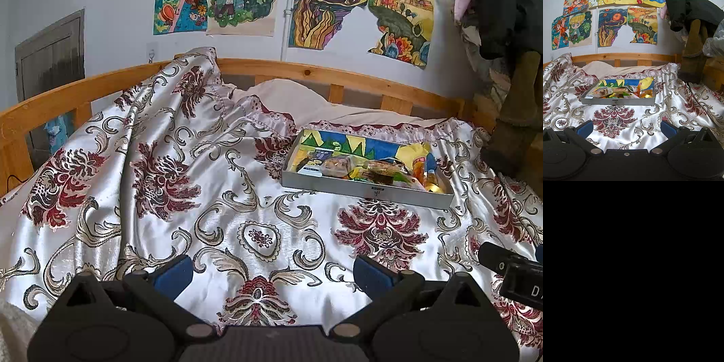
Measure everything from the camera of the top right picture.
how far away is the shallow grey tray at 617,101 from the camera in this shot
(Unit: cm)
44.3 centimetres

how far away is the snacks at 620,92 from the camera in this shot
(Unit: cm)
46.2 centimetres

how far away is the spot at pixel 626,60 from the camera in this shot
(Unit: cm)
85.2 centimetres

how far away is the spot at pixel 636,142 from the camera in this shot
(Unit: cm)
26.2 centimetres

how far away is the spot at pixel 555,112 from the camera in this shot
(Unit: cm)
33.8 centimetres

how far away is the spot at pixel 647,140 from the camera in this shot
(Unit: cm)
26.9 centimetres

